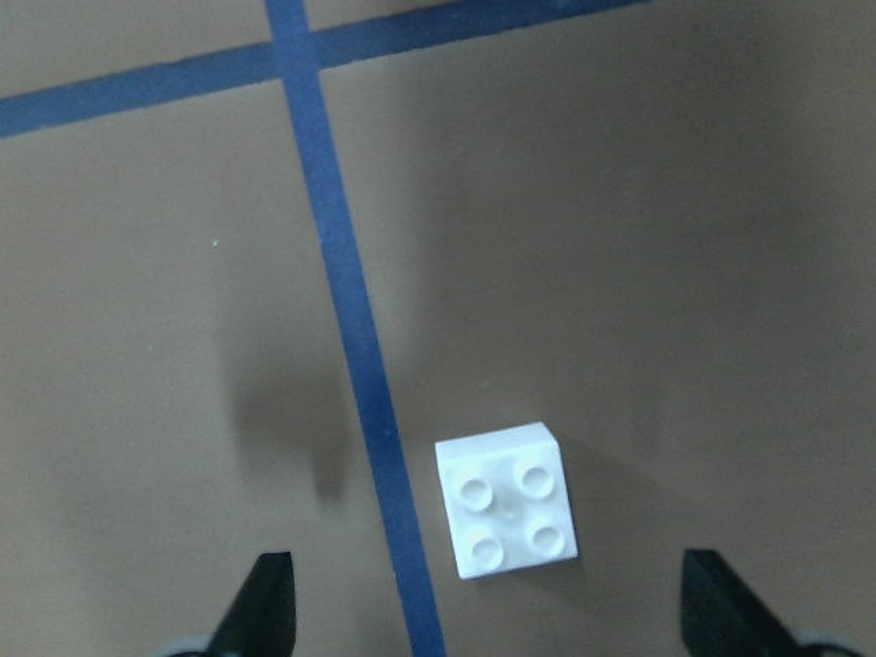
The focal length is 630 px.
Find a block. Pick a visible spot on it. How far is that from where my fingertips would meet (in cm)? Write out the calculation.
Where the fingertips would meet: at (490, 558), depth: about 16.0 cm
Block: at (503, 482), depth: about 16.6 cm
Forward = object depth - fingertip depth = 16.6 - 16.0 = 0.6 cm
Right of the fingertips: about 0.4 cm
Down from the fingertips: about -1.8 cm
Distance = sqrt(forward^2 + right^2 + down^2) = sqrt(0.6^2 + 0.4^2 + (-1.8)^2) = 1.9 cm
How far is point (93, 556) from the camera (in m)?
0.184
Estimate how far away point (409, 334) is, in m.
0.178
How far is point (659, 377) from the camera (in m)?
0.181
